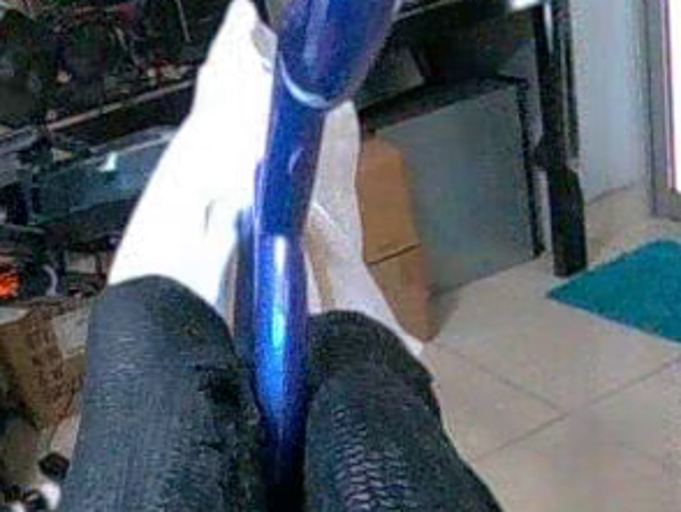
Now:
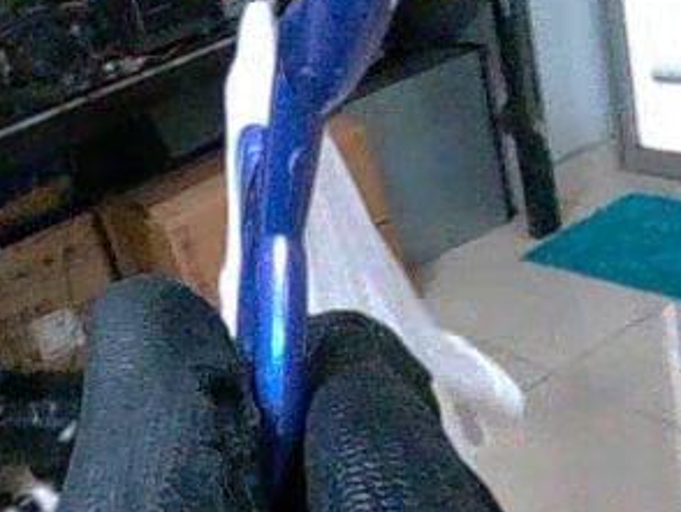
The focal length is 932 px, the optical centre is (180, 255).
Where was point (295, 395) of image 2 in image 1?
on the gripper
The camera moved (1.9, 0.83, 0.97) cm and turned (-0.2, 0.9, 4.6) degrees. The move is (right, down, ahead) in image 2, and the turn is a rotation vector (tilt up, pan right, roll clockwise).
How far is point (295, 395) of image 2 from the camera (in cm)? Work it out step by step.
In image 1: it moves with the camera, so can't triangulate
Depth ~ 7.9 cm
